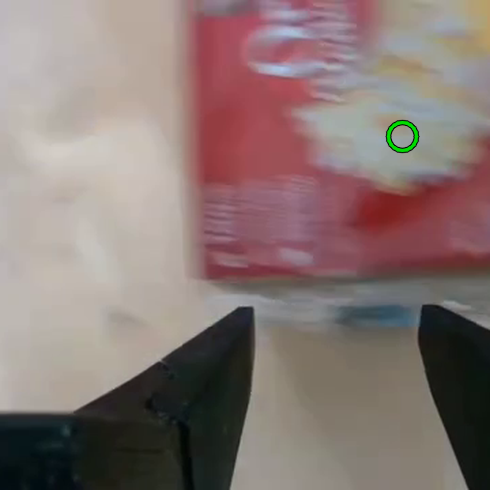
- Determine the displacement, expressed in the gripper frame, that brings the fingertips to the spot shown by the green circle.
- Right by 1.6 centimetres; up by 4.3 centimetres; forward by 1.6 centimetres
